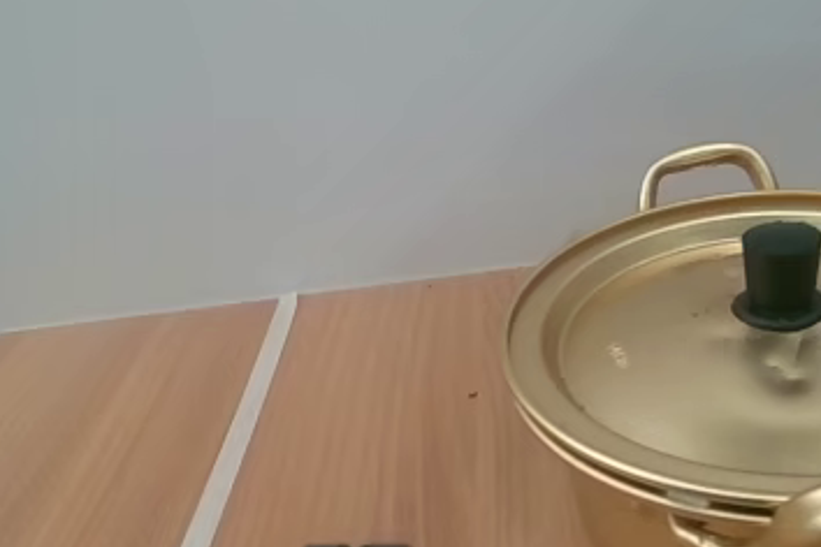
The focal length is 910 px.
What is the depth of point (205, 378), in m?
0.449
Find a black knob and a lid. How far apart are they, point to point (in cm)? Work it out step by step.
Black knob: at (782, 297), depth ≈ 26.0 cm
Lid: at (715, 353), depth ≈ 26.0 cm
Difference in the image plane ≈ 2.5 cm
Depth difference = 26.0 − 26.0 = 0.0 cm
Straight-line distance = √(difference in the image plane² + depth difference²) = √(2.5² + 0.0²) = 2.5 cm
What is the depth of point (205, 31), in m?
0.430
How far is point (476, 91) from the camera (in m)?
0.441
